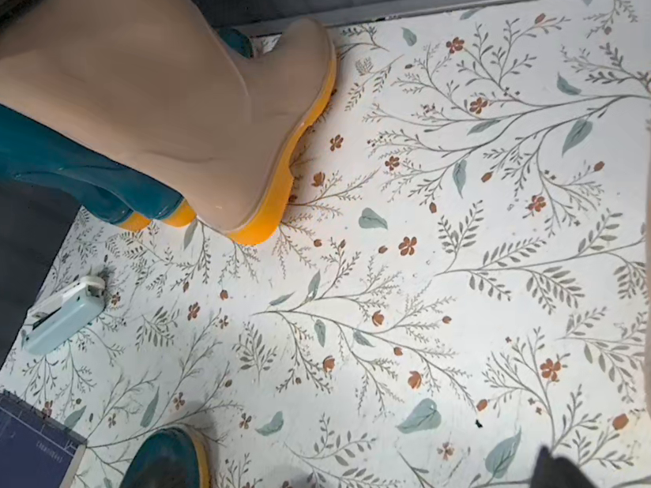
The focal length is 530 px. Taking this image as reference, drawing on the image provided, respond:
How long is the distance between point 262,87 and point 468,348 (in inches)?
10.58

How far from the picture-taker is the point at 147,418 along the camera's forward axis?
532mm

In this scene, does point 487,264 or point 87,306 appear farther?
point 87,306

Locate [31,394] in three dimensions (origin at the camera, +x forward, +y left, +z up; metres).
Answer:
(0.644, 0.326, -0.152)

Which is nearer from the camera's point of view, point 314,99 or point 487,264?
point 487,264

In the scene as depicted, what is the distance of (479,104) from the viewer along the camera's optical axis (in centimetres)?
45.0

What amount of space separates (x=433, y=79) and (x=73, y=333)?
0.477 meters

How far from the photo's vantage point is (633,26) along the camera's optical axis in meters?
0.395

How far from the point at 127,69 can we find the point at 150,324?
0.289 metres

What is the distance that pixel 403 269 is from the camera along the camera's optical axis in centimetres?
43.6

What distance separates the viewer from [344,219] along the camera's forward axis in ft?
1.597

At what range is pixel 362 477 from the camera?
1.298 ft

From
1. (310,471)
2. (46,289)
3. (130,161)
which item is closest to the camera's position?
(130,161)

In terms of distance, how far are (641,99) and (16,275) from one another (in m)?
0.765

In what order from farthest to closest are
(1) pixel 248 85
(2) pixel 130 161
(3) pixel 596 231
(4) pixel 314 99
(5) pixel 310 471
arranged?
(4) pixel 314 99
(1) pixel 248 85
(5) pixel 310 471
(2) pixel 130 161
(3) pixel 596 231

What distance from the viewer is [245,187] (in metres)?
0.460

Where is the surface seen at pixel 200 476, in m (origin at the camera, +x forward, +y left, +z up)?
(0.453, 0.097, -0.169)

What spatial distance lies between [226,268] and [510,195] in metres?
0.287

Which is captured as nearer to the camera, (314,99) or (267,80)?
(267,80)

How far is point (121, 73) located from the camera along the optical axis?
0.357 metres

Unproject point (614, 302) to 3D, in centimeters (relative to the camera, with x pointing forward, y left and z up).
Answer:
(34.0, -19.0, -3.4)

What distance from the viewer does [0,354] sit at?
2.479 feet

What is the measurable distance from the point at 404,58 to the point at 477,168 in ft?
0.506
